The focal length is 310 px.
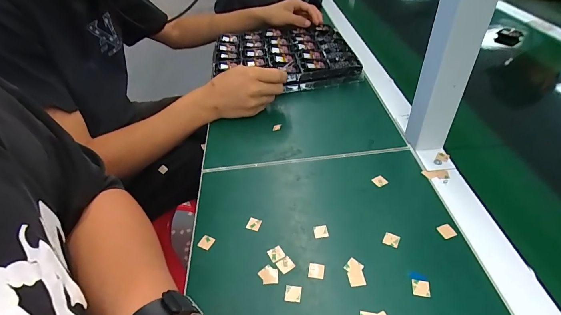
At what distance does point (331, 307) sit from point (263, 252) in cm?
8.9

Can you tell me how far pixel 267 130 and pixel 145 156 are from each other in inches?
8.74

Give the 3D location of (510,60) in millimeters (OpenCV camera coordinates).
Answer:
(776, -329, 1049)

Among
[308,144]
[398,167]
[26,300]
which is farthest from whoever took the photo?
[308,144]

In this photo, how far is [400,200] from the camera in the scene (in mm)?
379

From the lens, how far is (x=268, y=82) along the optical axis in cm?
49.9

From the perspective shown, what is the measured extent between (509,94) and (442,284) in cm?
116.3

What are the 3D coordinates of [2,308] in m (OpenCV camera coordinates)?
(-0.141, 0.076, 0.158)

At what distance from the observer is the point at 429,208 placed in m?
0.367

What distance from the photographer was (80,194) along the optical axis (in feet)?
0.941

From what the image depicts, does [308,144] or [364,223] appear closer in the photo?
[364,223]

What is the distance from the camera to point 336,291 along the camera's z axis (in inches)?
11.94

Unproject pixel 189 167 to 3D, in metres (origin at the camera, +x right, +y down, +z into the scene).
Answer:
(-0.210, 0.024, 0.718)

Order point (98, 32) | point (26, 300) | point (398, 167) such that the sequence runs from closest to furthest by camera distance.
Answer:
point (26, 300) → point (398, 167) → point (98, 32)

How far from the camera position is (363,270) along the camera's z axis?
0.317 m

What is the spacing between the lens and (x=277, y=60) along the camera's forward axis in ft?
2.059

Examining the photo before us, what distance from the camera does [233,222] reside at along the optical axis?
0.374 meters

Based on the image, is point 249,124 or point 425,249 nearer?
point 425,249

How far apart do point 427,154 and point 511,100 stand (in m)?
1.028

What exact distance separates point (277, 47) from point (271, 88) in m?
0.215

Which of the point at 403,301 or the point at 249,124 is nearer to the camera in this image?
the point at 403,301

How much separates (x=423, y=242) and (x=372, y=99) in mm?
291

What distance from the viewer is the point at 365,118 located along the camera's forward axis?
0.517 meters
